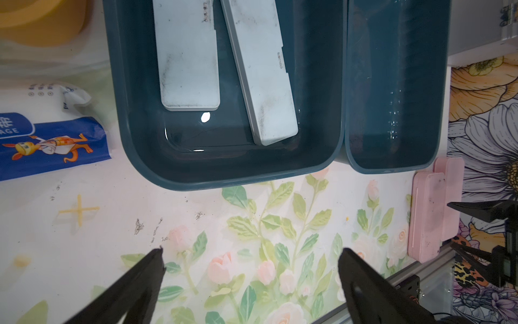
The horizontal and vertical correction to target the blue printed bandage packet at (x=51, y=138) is 182 mm to the left and 28 mm up.
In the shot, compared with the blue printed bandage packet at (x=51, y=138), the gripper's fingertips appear lower.
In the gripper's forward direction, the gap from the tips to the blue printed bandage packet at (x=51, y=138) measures 91 mm.
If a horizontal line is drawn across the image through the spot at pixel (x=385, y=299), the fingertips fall above it.
